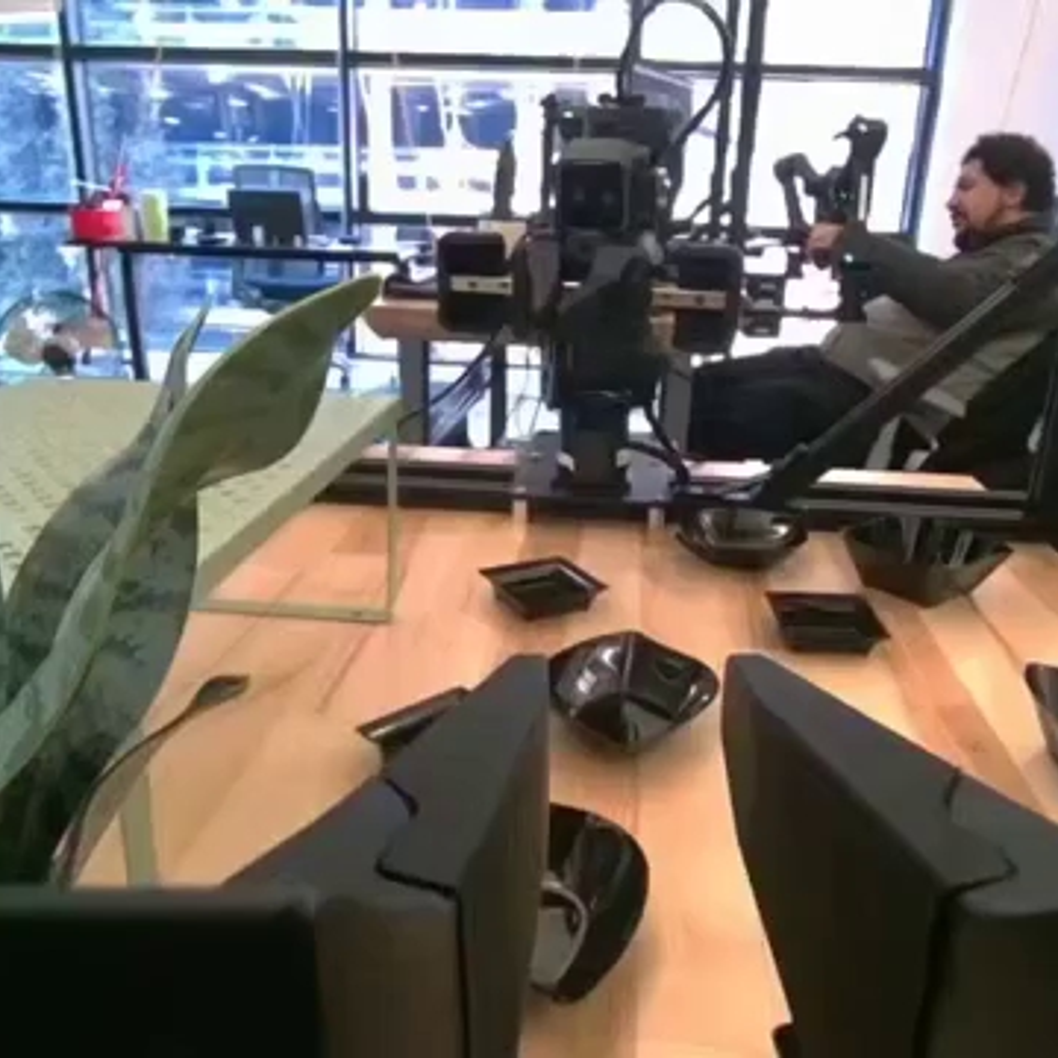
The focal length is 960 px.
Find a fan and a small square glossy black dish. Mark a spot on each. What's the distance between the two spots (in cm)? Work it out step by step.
Fan: pixel (57, 336), depth: about 414.0 cm
Small square glossy black dish: pixel (545, 589), depth: about 59.4 cm
Difference across the image: about 236.1 cm
Depth difference = 414.0 - 59.4 = 354.6 cm
Distance = sqrt(difference across the image^2 + depth difference^2) = sqrt(236.1^2 + 354.6^2) = 426.0 cm
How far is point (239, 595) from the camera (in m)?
0.601
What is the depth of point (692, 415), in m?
2.235
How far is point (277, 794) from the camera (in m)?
0.406
